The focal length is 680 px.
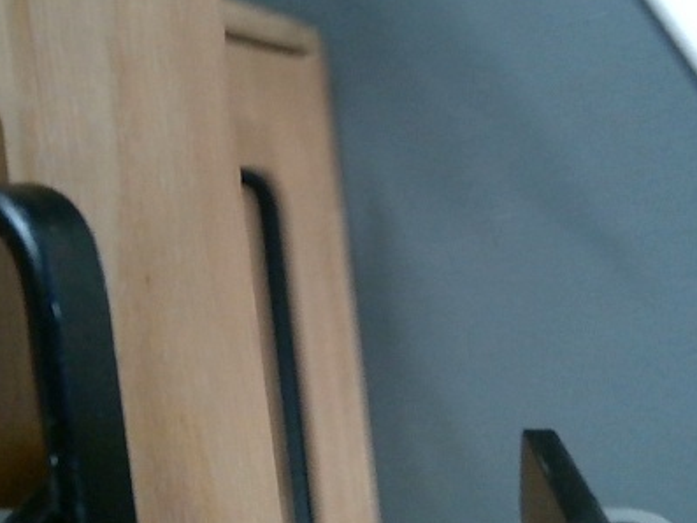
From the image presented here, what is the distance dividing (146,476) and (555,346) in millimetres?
239

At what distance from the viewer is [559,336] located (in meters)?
0.35

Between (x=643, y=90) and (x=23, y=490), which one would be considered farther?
(x=643, y=90)

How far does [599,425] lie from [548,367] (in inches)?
1.49

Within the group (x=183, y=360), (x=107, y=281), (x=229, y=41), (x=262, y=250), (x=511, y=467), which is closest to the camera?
(x=107, y=281)

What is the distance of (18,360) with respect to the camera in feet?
0.48

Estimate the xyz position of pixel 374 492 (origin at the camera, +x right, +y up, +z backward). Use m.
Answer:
(0.016, -0.137, -0.414)

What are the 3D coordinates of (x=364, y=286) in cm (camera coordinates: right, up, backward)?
(0.9, -1.4, -39.6)

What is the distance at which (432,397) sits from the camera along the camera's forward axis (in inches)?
15.31

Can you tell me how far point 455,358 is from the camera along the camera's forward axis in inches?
14.94

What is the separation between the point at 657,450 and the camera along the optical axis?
0.34 meters

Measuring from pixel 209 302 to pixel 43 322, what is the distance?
3.53 inches

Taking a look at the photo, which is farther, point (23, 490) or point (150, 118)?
point (150, 118)

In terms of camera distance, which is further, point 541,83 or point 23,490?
point 541,83

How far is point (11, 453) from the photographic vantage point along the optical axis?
144 mm

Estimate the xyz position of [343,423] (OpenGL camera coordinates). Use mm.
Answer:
(-3, -87, -371)

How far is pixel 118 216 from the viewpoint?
176 millimetres

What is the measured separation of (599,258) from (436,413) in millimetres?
126

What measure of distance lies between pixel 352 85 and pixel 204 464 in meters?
0.24

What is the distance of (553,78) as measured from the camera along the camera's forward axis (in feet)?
1.09

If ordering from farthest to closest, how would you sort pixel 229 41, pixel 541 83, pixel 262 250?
pixel 541 83
pixel 229 41
pixel 262 250

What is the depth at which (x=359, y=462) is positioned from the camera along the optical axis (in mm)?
382

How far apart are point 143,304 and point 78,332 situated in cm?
6.4
